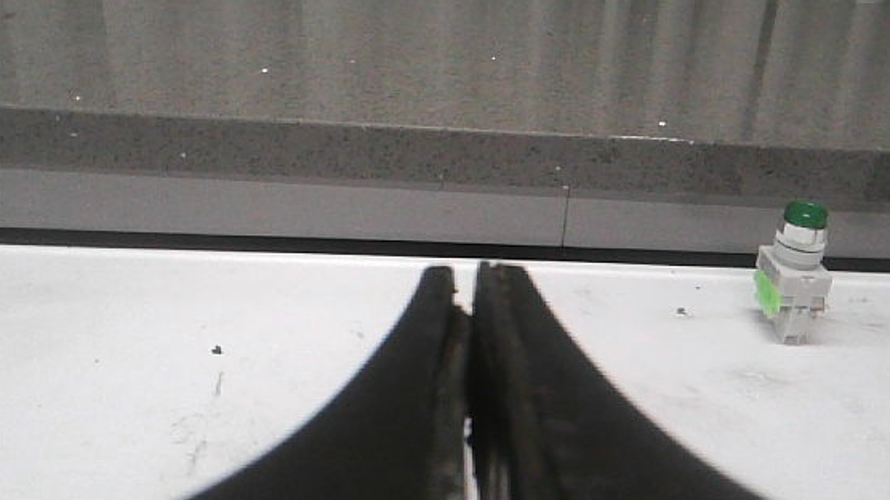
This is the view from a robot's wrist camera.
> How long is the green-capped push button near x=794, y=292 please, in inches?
3.3 in.
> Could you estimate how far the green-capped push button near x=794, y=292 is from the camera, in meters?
0.457 m.
